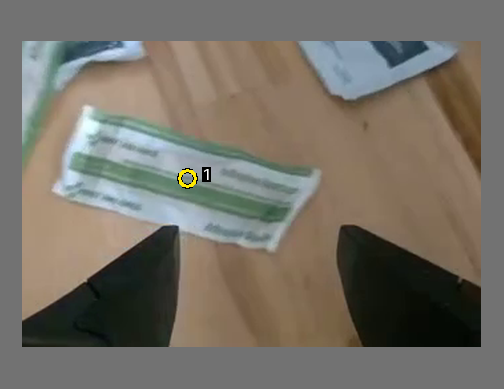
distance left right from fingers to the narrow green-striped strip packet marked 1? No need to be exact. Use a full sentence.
The left/right gap between the gripper fingers and the narrow green-striped strip packet marked 1 measures 23 millimeters left.
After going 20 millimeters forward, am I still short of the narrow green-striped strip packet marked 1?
Yep.
